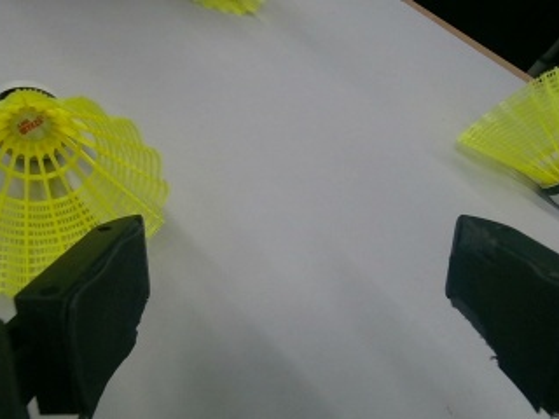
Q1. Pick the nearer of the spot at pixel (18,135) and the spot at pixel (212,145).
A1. the spot at pixel (18,135)

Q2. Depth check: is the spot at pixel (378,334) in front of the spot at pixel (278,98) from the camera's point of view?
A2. yes

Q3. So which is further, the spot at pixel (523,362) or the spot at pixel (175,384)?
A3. the spot at pixel (175,384)

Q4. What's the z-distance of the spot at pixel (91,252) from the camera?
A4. 0.073 m

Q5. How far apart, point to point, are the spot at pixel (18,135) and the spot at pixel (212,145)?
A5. 0.079 m

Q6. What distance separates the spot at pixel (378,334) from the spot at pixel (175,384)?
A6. 0.076 m

